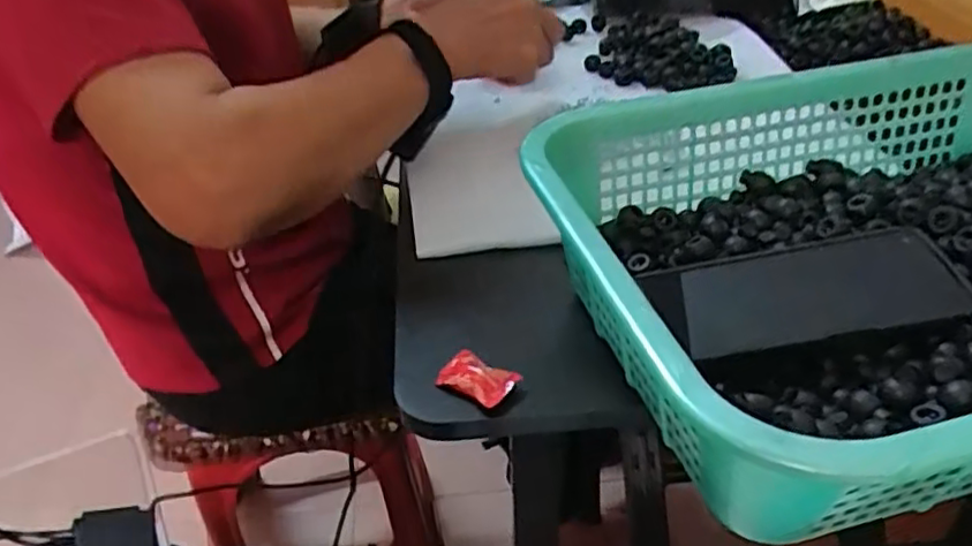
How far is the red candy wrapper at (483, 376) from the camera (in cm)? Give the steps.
Endpoints: (445, 363), (509, 395)
True span ≈ 4.1 cm
Span in pixels = √((509 − 445)² + (395 − 363)²) = 72 px
Focal length ≈ 730 px
Distance from the camera = focal length × true span ÷ span in pixels = 730 × 4.1 ÷ 72 = 41.6 cm
